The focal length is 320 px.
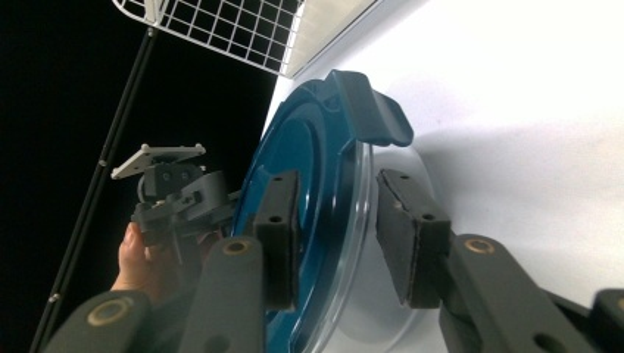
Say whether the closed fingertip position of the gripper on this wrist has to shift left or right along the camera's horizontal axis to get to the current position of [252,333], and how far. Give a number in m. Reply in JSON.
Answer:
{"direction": "left", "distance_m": 0.018}

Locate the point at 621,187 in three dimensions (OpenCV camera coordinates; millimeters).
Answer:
(89, 3, 91)

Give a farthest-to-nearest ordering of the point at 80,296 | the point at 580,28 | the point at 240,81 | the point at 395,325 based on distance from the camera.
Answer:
the point at 240,81 → the point at 80,296 → the point at 395,325 → the point at 580,28

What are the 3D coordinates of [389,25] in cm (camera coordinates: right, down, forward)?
(5.9, -11.5, 24.4)

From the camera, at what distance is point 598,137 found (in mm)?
99

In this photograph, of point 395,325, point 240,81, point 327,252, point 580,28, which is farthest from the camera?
point 240,81

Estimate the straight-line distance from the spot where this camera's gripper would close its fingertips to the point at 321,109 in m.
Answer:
0.04

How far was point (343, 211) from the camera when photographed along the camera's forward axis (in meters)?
0.09

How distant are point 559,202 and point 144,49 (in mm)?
1476

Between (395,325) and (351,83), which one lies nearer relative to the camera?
(351,83)

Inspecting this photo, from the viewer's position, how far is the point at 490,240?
7.1cm

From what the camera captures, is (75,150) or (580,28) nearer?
(580,28)

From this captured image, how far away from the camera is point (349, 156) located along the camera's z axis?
91 mm

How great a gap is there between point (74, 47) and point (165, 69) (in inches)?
12.20

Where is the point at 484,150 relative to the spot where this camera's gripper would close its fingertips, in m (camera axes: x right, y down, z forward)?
(0.065, -0.017, 0.024)

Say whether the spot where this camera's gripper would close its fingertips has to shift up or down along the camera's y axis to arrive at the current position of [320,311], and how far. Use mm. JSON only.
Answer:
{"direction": "down", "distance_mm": 30}

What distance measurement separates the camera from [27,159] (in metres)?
1.05

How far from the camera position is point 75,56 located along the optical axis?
1.16m

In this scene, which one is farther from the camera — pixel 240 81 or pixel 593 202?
pixel 240 81

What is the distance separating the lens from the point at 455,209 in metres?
0.14

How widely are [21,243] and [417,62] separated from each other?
1287 millimetres

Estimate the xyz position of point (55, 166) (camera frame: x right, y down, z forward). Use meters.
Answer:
(-0.867, -0.030, 1.073)

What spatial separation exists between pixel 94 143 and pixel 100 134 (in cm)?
3.8

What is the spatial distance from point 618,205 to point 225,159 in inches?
52.21

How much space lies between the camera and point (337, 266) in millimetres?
86

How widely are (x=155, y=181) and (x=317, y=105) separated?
21.3 cm

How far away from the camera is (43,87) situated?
1105mm
